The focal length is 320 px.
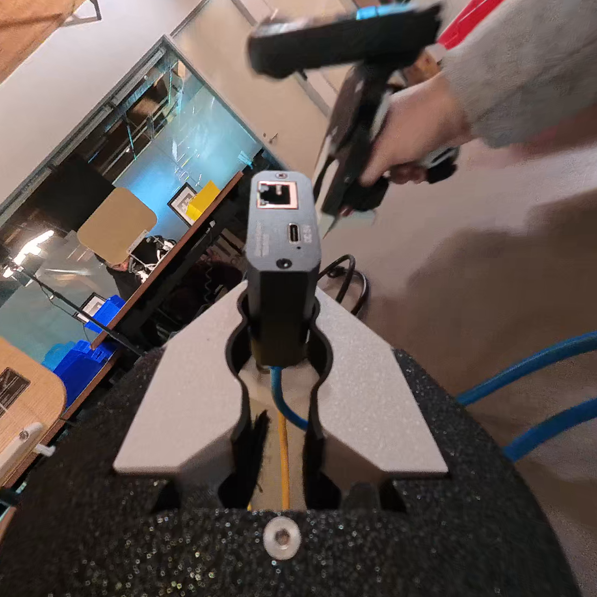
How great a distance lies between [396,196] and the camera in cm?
45.9

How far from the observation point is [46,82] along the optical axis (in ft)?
10.252

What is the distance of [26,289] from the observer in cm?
318.9

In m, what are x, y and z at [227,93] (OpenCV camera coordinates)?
(-0.865, -2.415, 3.880)

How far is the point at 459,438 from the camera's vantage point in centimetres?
7.0

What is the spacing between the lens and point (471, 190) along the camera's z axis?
328 millimetres

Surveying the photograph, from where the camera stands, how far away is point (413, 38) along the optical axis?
226mm

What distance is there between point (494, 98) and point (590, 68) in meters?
0.045

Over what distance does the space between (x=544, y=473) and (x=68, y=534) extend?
0.166 m

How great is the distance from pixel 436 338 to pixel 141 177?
13.475 ft

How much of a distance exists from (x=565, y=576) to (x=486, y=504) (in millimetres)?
12

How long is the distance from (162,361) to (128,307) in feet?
5.546

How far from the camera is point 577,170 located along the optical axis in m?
0.242

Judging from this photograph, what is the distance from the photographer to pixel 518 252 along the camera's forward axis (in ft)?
0.750

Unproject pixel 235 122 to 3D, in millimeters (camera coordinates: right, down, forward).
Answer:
(-794, -2137, 3980)

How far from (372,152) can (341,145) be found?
0.025m

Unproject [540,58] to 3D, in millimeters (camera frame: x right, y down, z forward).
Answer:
(135, -135, 198)

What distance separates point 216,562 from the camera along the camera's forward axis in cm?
4.4
